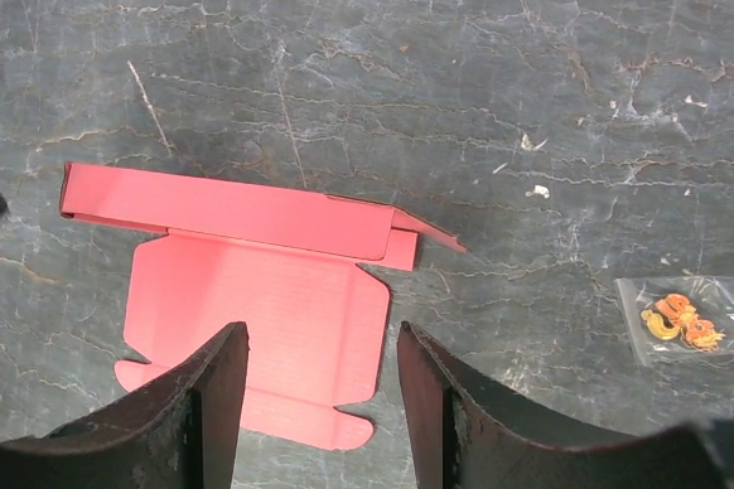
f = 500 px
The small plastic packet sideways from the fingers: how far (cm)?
16.2 centimetres right.
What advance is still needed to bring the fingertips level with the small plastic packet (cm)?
Roughly 4.2 centimetres.
